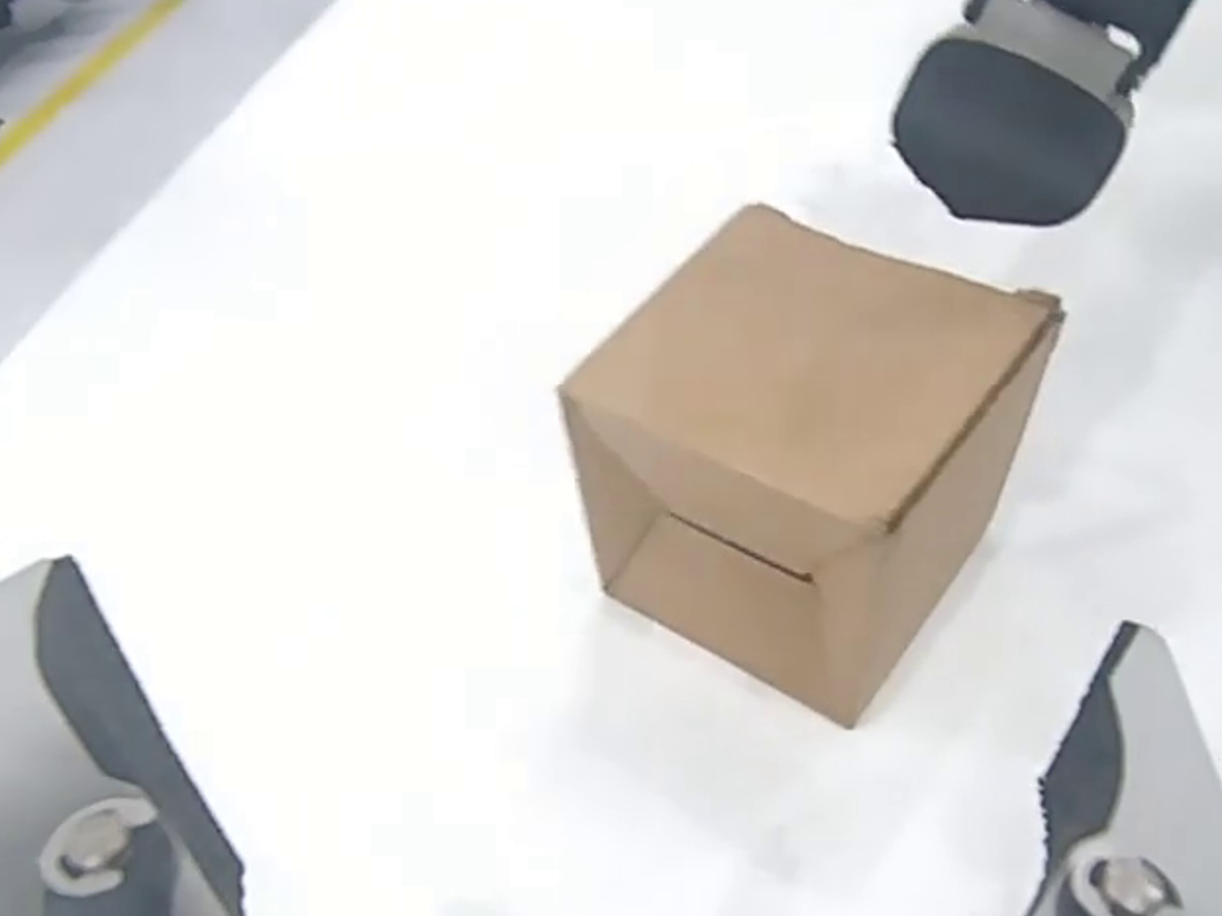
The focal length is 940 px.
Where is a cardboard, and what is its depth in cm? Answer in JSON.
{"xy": [793, 446], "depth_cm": 19.8}
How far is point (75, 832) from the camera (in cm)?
7.9
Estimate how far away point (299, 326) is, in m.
0.36
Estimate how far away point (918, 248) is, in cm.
35.3
